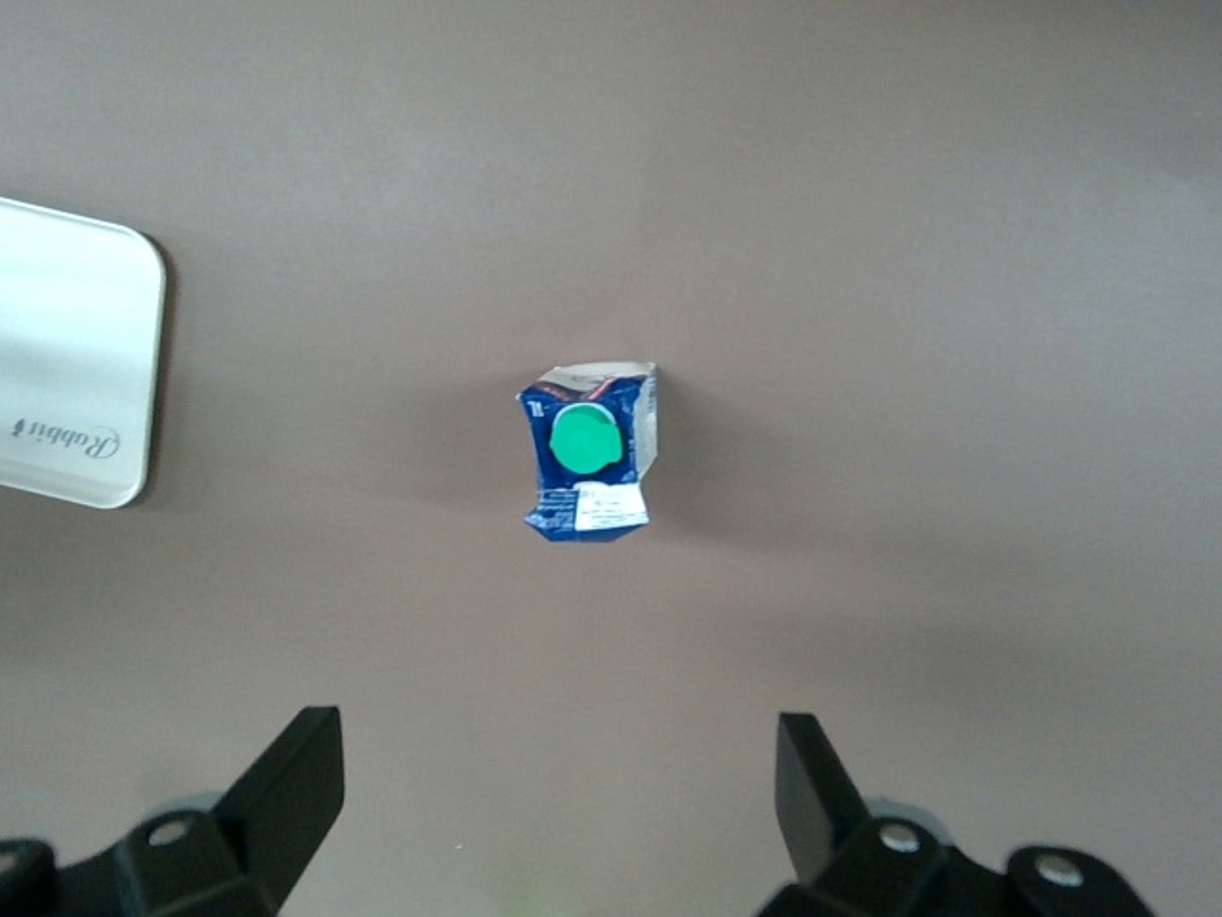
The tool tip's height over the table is 40.1cm.
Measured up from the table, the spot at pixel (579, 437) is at 20.0cm.
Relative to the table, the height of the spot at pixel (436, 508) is 0.0cm.
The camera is 54.9cm above the table.
